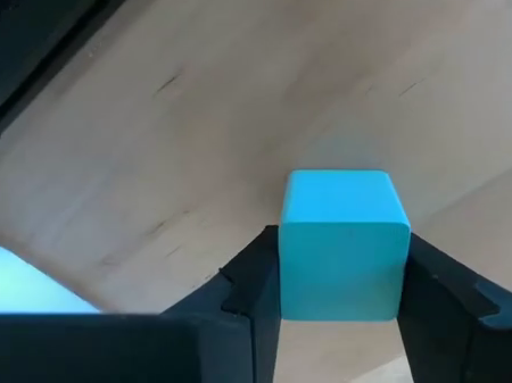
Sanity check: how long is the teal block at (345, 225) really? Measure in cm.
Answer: About 4 cm.
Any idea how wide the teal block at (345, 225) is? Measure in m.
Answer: Approximately 0.03 m.
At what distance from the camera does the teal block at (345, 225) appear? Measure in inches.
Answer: About 3 in from the camera.
